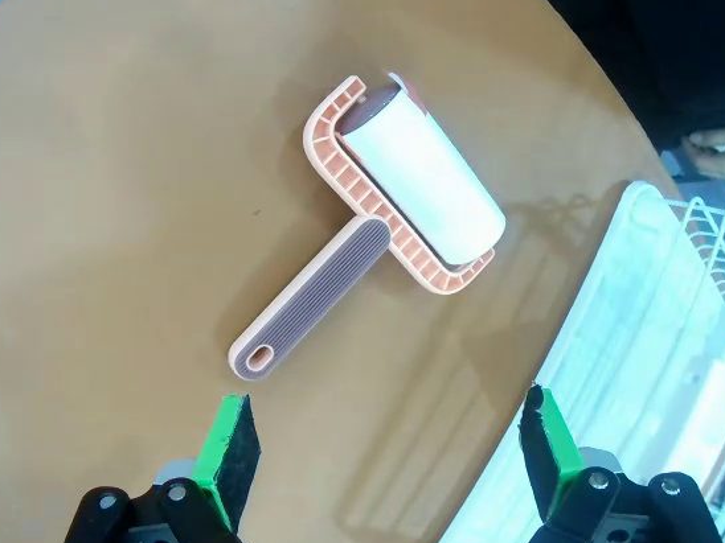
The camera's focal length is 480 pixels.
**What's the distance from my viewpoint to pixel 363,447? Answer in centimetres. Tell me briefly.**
The estimated depth of pixel 363,447 from the camera is 30 centimetres.

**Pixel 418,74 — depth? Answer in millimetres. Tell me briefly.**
The range from the camera to pixel 418,74 is 273 millimetres.

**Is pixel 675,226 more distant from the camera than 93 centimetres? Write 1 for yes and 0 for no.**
0

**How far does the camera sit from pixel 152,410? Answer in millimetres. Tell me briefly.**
The z-distance from the camera to pixel 152,410 is 242 millimetres.

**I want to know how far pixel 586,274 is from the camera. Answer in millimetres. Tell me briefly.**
The range from the camera to pixel 586,274 is 367 millimetres.

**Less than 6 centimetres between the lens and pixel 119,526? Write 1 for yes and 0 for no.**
0

